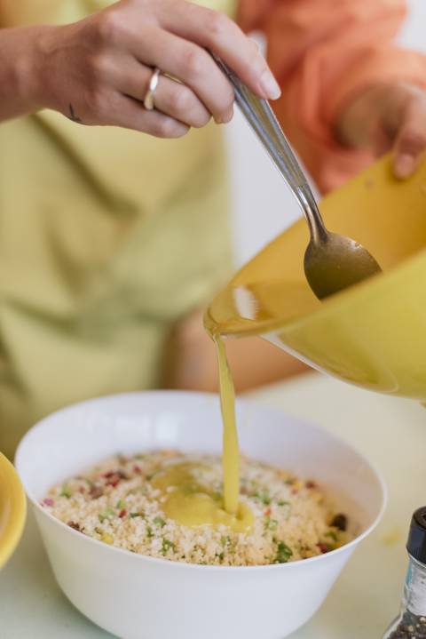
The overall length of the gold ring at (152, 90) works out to 2.1 centimetres.
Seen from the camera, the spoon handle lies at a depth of 65.7 centimetres.
